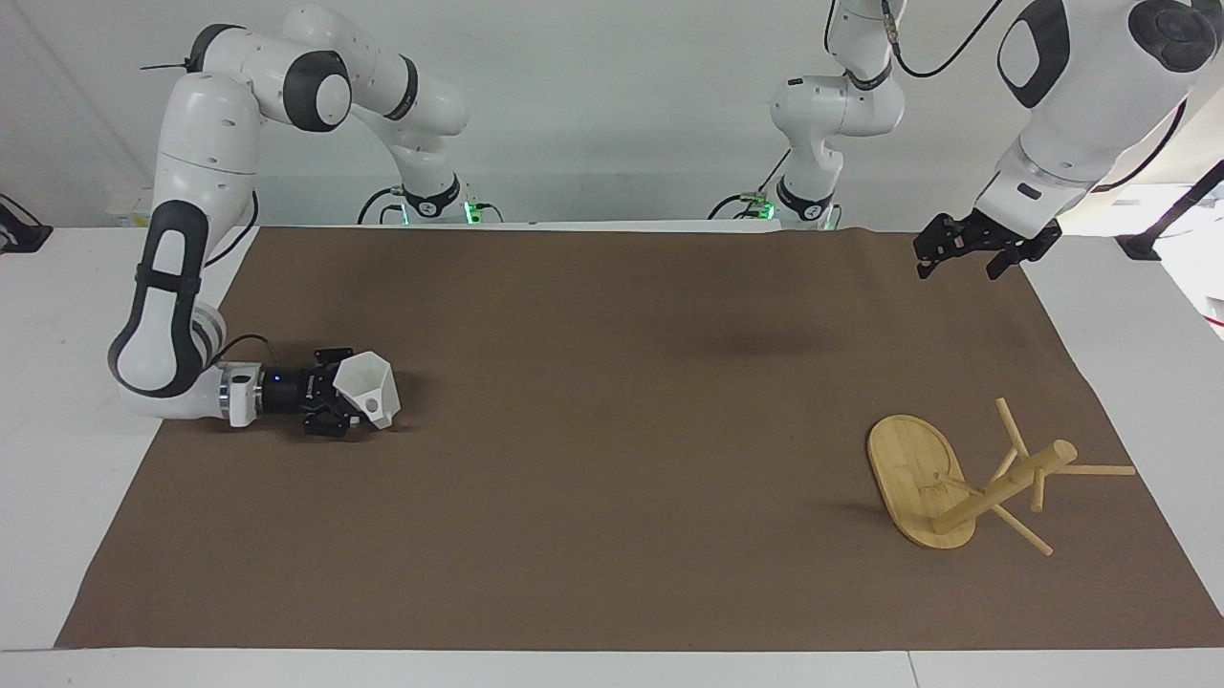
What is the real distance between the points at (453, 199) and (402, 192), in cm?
10.9
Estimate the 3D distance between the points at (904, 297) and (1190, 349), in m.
0.534
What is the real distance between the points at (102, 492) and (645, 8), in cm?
148.6
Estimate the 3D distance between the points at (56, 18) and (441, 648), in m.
1.775
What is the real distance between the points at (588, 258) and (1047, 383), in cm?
87.2
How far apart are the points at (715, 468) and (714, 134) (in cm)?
118.9
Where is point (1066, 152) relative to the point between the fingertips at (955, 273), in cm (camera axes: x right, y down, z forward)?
-2.6, -8.6, -22.1
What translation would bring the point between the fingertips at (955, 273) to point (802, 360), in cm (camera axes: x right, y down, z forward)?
-10.5, 12.2, 29.2
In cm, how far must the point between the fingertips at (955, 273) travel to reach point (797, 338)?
34.7
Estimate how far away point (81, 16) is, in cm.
142.9
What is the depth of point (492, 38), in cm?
151.5
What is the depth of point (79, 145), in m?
1.720
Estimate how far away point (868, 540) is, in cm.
87.1
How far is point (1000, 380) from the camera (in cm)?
104.5
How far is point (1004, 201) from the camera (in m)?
0.577
